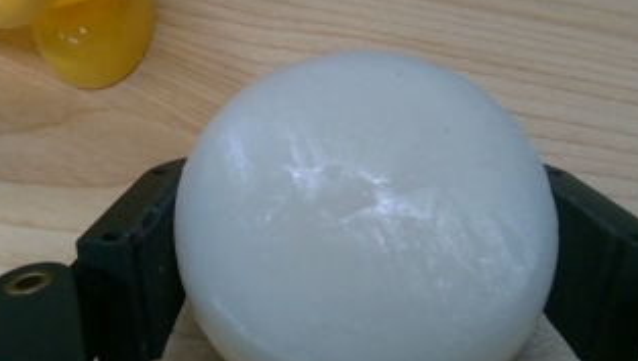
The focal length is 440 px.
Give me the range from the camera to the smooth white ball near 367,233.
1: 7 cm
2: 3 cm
1
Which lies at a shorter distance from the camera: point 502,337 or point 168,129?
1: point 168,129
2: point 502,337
2
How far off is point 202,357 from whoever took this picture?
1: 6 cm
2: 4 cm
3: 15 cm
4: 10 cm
4
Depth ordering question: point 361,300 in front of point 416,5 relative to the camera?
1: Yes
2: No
1
